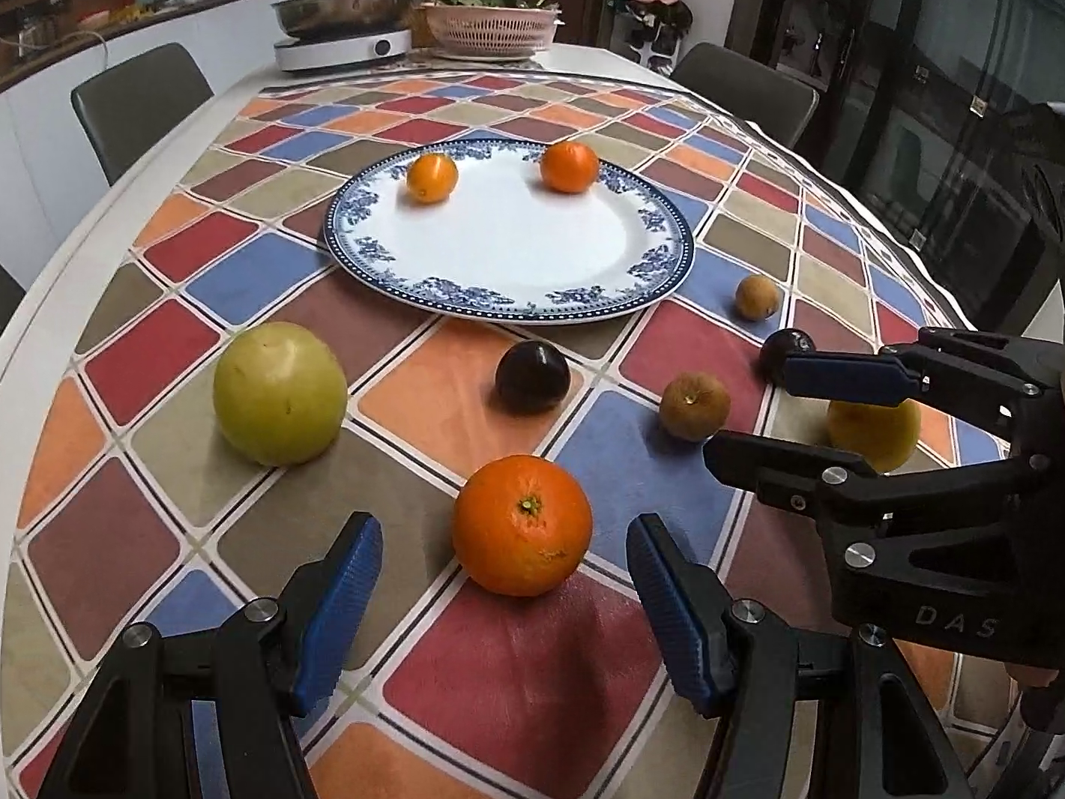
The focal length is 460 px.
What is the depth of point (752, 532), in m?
0.150
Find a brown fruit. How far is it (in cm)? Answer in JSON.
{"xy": [695, 405], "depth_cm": 15.9}
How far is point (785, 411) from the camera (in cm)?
18.9
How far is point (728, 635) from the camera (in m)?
0.071
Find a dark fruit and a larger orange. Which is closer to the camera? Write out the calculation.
Dark fruit: pixel (532, 382), depth ≈ 16.5 cm
Larger orange: pixel (524, 517), depth ≈ 11.6 cm
Compare the depths: 11.6 < 16.5
Closer: larger orange
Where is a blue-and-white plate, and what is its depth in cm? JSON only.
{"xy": [511, 250], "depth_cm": 24.0}
